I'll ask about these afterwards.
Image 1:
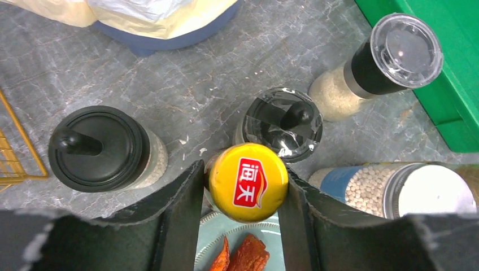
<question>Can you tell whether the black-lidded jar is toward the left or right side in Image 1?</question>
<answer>left</answer>
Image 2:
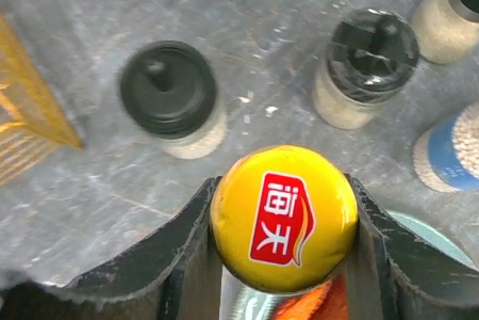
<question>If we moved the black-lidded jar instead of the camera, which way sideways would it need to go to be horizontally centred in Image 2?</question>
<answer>left</answer>
